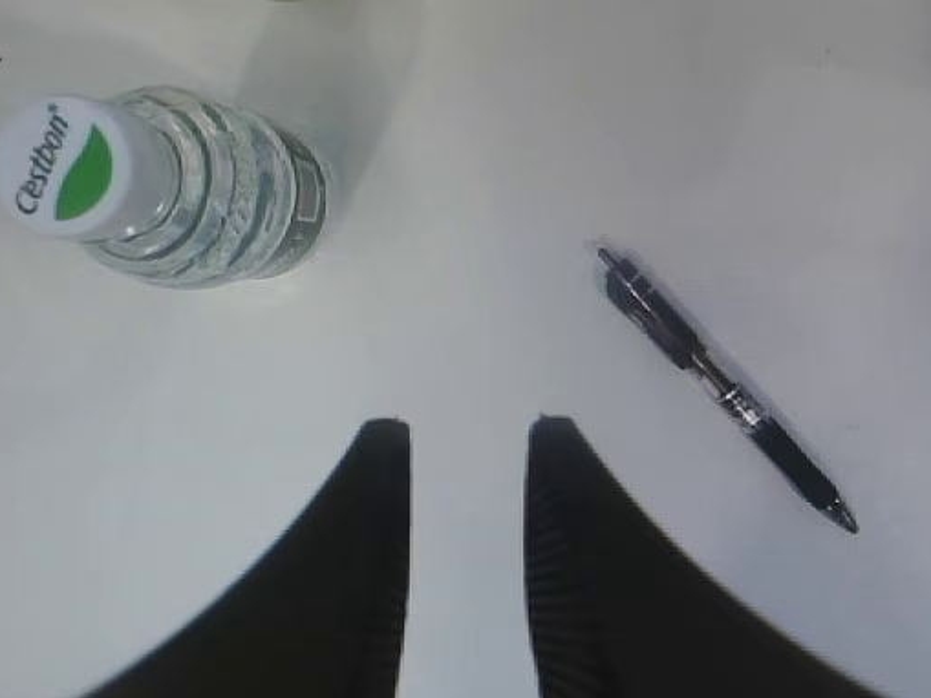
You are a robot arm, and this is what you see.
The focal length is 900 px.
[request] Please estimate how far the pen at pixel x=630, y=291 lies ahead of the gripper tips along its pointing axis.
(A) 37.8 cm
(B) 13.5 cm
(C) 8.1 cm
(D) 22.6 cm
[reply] D
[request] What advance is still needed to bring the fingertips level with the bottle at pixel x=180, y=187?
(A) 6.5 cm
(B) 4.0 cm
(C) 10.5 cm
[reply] C
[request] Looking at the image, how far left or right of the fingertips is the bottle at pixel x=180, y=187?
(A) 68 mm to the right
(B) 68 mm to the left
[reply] B
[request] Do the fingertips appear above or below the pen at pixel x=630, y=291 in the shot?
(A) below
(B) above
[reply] A
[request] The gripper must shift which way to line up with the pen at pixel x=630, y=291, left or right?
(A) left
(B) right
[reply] B
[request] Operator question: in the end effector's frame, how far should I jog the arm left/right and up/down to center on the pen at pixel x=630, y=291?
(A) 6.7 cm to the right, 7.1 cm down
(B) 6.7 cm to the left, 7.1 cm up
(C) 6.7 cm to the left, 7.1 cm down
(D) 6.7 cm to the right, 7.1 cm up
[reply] A
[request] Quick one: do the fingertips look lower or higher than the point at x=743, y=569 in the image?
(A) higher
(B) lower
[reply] A
